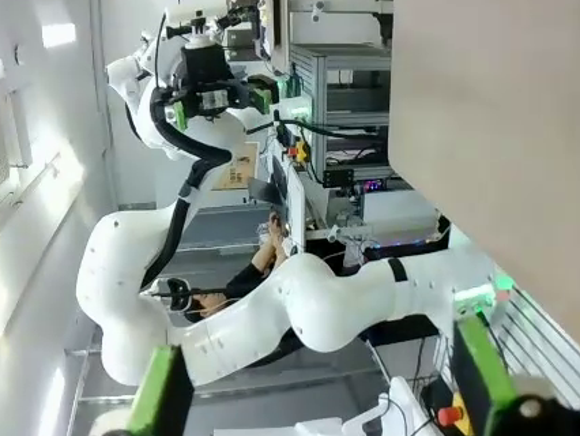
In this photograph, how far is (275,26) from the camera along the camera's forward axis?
2037 millimetres

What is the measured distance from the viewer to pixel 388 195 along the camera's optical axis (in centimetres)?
235.6

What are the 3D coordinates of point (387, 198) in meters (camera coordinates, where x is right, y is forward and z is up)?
(0.477, 2.369, 0.095)

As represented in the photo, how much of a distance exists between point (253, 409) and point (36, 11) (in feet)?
11.469

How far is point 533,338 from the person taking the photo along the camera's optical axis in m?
0.760

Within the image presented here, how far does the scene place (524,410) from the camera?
9.5cm

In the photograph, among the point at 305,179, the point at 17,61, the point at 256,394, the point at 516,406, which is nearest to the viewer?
the point at 516,406

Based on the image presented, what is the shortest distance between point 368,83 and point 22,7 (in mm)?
2592

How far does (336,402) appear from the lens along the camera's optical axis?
3.565 meters

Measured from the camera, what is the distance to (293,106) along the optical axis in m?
2.286

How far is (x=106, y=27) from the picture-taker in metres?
5.139

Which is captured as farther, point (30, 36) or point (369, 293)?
point (30, 36)

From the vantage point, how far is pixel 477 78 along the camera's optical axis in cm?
62.4

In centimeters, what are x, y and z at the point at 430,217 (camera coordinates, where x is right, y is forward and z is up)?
(72.8, 246.7, 0.0)

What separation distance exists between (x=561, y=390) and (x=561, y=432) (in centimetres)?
74.1

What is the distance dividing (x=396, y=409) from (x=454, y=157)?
0.683 metres

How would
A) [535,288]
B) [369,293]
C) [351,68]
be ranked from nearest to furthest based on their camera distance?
1. [535,288]
2. [369,293]
3. [351,68]

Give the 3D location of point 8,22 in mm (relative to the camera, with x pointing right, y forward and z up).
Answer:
(-1941, 2783, 1306)

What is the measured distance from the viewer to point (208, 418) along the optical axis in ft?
11.068

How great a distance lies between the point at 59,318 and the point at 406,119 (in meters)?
3.620

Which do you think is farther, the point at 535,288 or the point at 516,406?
the point at 535,288

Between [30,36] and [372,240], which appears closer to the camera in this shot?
[372,240]

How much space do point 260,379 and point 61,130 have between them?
2727 mm
